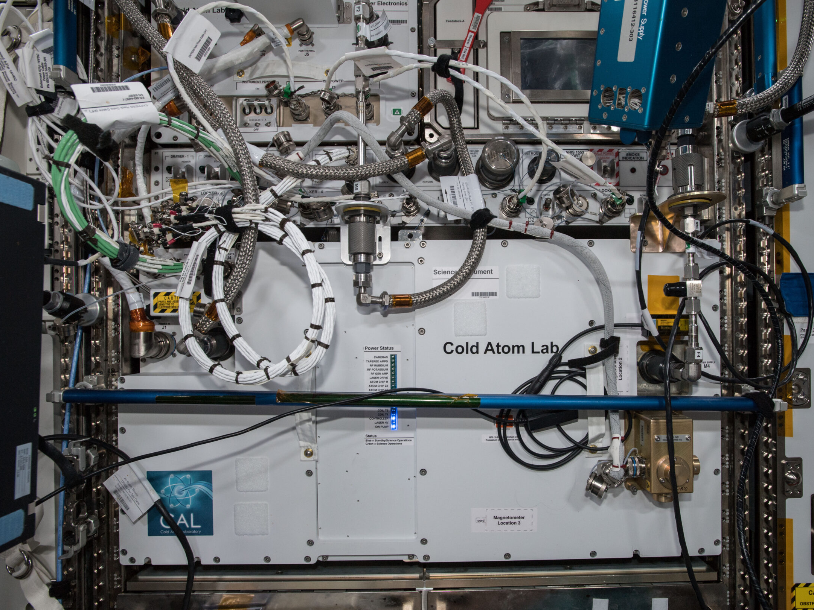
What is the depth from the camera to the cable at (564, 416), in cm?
81.5
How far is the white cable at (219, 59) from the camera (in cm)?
74.5
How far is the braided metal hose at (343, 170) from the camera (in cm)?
77.2
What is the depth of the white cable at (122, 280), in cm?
79.5
